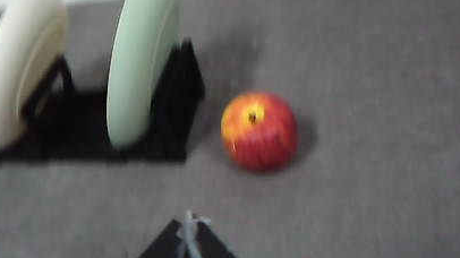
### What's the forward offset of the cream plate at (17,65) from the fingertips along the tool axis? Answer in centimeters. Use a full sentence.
Moving straight along its axis, the tool tip reaches the level of the cream plate at (17,65) after 35.7 cm.

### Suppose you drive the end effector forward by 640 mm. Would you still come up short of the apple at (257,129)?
Nope

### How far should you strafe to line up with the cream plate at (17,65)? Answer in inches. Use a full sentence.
The lateral move that lines the hand up with the cream plate at (17,65) is 6.5 in left.

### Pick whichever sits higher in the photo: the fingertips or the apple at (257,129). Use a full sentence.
The apple at (257,129) is higher in the photo.

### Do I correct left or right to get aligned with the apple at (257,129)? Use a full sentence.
Relative to the end effector, the apple at (257,129) falls on the right.

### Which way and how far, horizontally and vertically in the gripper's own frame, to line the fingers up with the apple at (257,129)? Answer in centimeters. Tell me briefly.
Move 5.8 cm right and 8.9 cm down.

